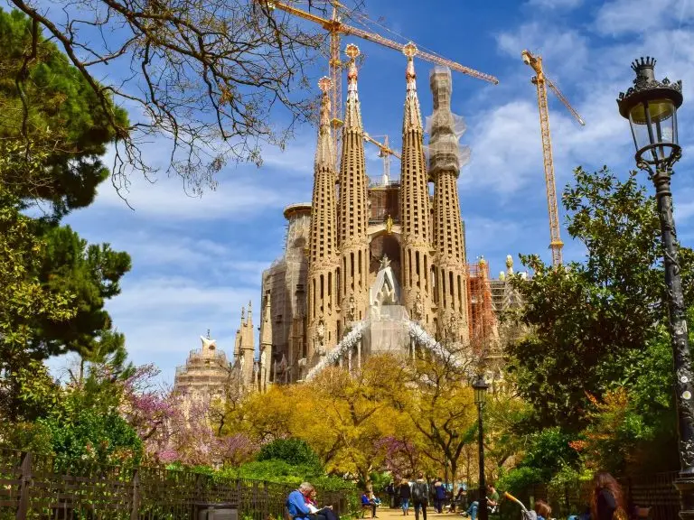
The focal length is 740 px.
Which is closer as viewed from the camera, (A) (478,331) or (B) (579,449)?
(B) (579,449)

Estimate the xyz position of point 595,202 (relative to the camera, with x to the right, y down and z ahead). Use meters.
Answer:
(5.17, -1.19, 15.14)

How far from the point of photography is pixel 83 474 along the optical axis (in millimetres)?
6814

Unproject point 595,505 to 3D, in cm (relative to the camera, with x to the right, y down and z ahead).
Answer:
(213, 211, 627)

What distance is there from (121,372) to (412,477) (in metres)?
23.1

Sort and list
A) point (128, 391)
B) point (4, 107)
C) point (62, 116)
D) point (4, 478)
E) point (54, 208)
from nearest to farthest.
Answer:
point (4, 478) < point (4, 107) < point (62, 116) < point (54, 208) < point (128, 391)

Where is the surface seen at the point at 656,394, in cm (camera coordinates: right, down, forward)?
(431, 188, 1012)

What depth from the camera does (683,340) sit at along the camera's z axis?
5629mm

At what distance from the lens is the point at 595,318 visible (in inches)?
549

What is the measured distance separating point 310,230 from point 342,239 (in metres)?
4.50

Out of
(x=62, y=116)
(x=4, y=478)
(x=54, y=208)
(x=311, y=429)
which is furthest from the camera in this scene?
(x=311, y=429)

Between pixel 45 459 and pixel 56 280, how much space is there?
33.6 ft

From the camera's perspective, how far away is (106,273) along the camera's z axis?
16.9 m

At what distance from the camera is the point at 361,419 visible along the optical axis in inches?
1322

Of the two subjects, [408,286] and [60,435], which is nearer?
[60,435]

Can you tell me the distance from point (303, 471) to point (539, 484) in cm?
619

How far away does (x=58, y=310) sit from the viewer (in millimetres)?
13800

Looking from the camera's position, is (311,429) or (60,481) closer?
(60,481)

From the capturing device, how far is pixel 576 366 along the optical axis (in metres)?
15.2

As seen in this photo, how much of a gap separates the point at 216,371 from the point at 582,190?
6600 cm

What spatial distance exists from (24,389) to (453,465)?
61.2 feet

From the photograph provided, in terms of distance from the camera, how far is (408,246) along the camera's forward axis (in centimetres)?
6314

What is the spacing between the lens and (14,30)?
513 inches
